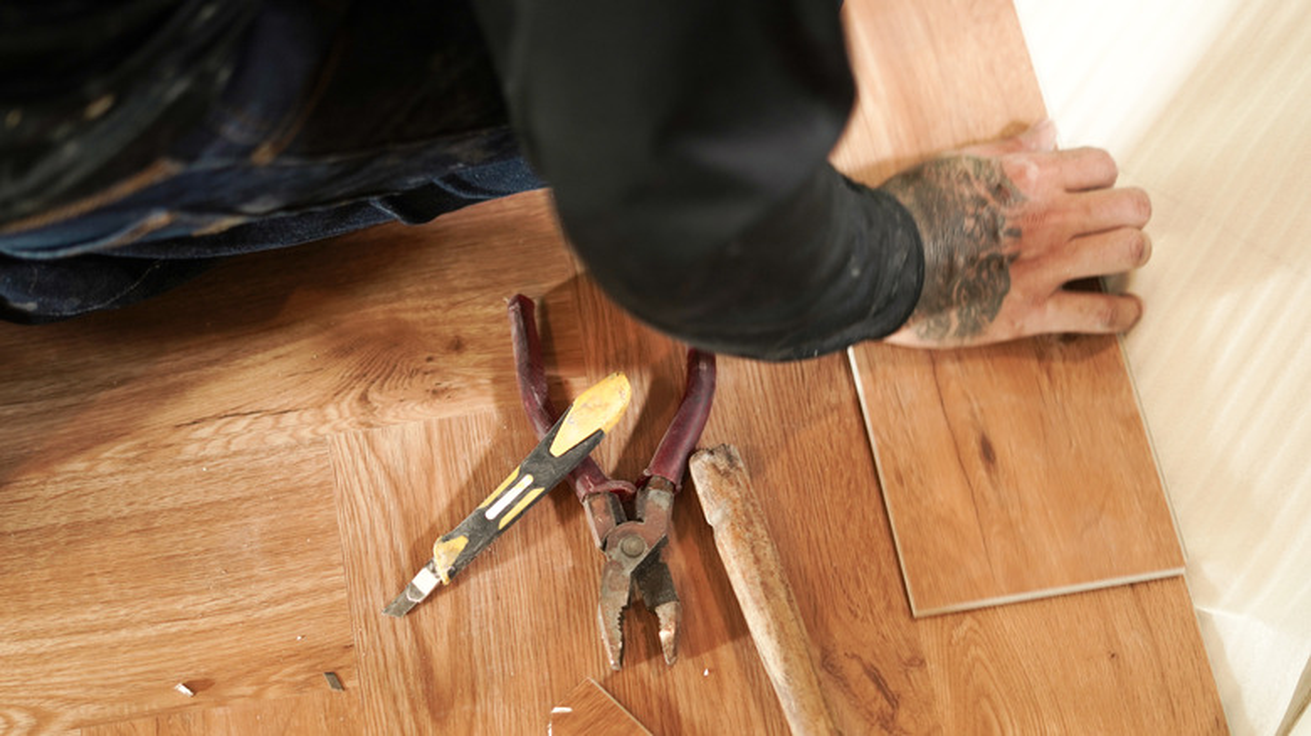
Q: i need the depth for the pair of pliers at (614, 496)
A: 51.9 cm
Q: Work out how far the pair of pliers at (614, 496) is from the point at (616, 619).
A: 6.0 cm
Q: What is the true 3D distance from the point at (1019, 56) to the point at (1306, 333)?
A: 22.0 cm
